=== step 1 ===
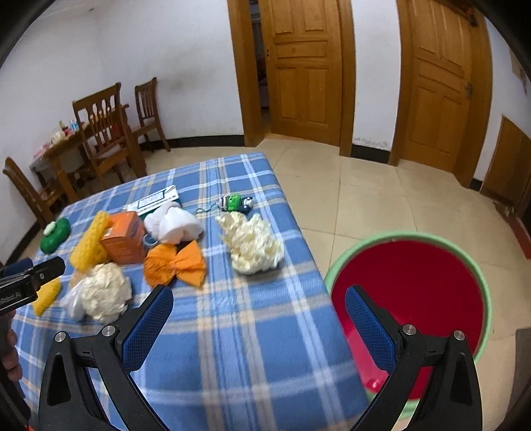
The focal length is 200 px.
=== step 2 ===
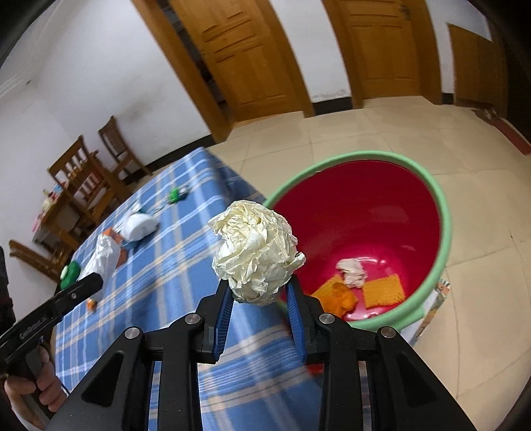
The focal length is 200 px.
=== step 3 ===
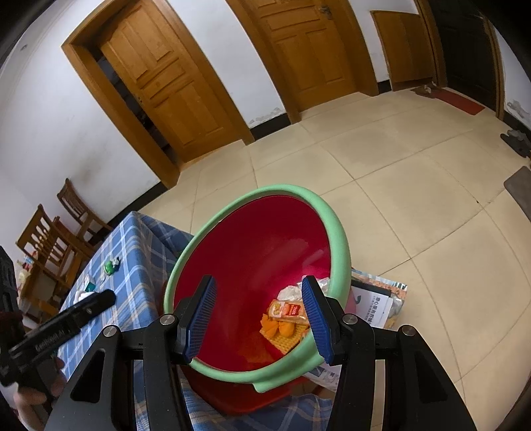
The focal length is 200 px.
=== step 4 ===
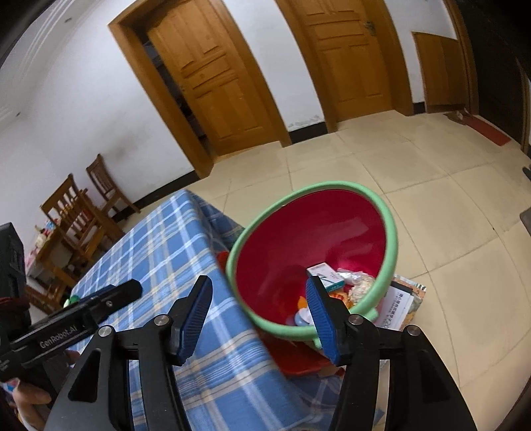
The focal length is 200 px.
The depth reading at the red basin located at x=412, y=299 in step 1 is 293 mm.
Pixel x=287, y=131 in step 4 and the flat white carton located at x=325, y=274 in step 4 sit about 1571 mm from each other.
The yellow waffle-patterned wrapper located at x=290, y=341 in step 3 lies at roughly 355 mm from the camera.
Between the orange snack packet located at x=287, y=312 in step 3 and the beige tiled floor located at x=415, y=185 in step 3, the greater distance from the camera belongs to the beige tiled floor.
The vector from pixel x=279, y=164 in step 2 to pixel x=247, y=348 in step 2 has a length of 1244 mm.
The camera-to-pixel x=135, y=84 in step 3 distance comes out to 1387 mm.
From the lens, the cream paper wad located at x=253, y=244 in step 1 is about 175 mm away.
